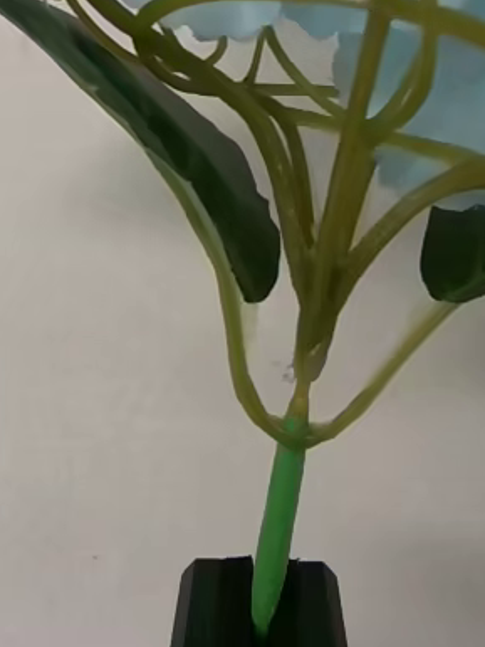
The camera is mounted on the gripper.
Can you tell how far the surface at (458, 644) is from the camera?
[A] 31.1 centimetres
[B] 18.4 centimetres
[B] 18.4 centimetres
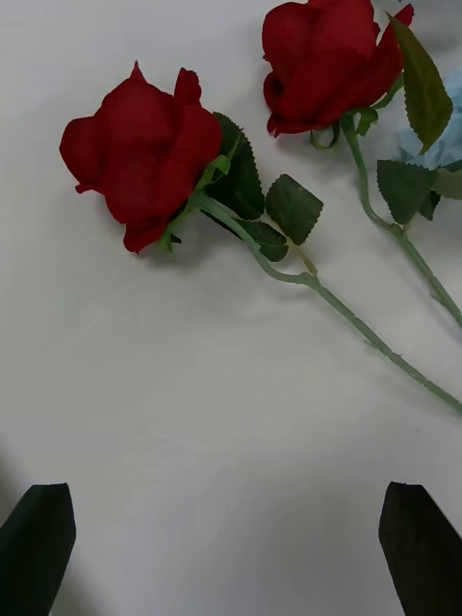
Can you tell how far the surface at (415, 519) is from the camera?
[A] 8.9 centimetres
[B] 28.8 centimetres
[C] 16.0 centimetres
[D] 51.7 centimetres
[A] 8.9 centimetres
